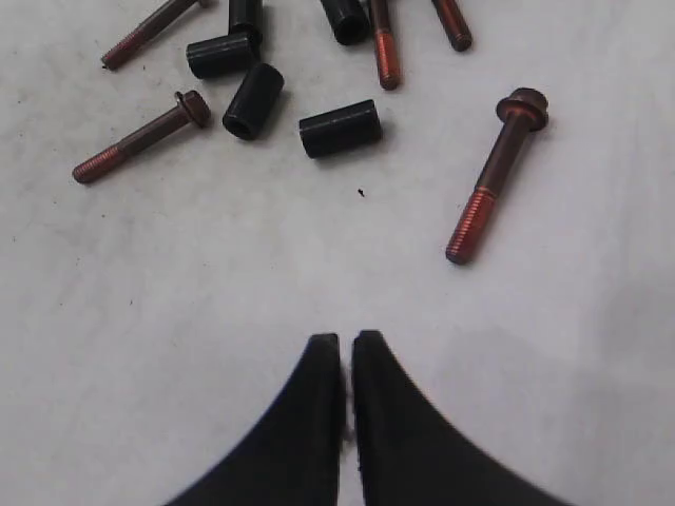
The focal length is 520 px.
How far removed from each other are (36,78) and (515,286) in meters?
0.296

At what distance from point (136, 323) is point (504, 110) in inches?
6.70

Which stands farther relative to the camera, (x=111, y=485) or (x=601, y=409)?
(x=111, y=485)

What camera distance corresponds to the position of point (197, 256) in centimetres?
22.0

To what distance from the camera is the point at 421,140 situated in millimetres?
217

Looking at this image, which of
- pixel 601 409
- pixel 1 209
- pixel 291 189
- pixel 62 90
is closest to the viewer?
pixel 601 409

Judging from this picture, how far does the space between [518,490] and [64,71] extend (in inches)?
12.98

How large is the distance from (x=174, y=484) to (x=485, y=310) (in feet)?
0.398

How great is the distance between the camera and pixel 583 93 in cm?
20.6

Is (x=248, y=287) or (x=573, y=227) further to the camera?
(x=248, y=287)

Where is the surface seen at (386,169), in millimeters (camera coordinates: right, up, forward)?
(19, 27, 215)

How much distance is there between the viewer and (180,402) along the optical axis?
191 mm

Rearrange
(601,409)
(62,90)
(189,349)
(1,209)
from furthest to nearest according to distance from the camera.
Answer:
(62,90)
(1,209)
(189,349)
(601,409)

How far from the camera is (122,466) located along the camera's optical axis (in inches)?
7.31

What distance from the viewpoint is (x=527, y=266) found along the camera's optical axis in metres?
0.180

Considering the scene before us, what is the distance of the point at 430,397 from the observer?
169 mm

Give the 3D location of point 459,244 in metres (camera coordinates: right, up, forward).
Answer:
(0.042, -0.003, 0.185)

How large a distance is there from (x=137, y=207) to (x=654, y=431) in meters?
0.217

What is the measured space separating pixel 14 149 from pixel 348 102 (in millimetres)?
188

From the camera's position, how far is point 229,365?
19.3 cm

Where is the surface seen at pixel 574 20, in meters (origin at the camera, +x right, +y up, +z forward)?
(0.099, 0.092, 0.224)

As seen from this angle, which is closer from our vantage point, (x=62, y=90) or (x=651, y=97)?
(x=651, y=97)

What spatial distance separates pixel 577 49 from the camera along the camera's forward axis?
21.7 centimetres
